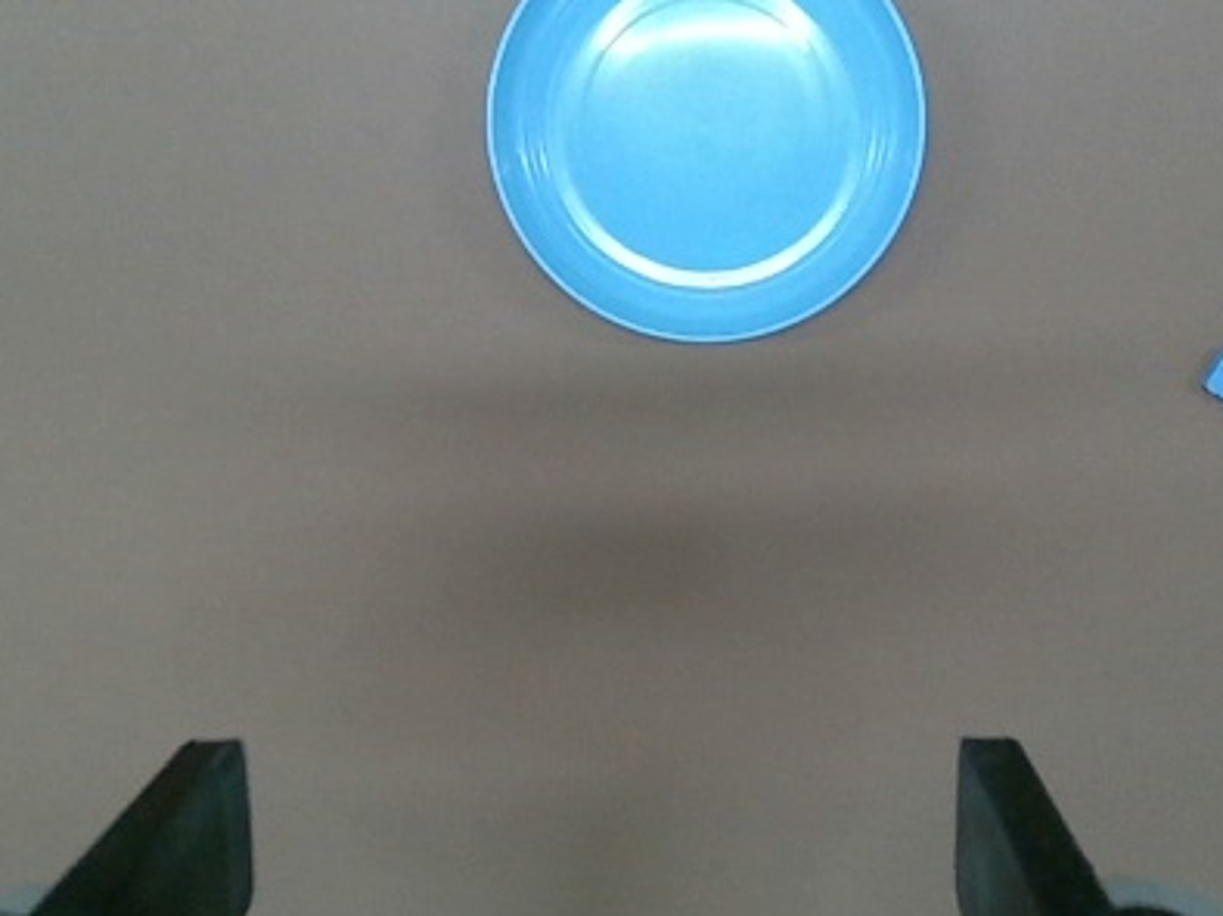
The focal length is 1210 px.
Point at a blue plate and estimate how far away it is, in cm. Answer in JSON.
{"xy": [706, 97], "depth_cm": 55.3}
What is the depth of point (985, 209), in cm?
56.6
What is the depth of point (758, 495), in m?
0.590
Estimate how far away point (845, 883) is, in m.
0.622
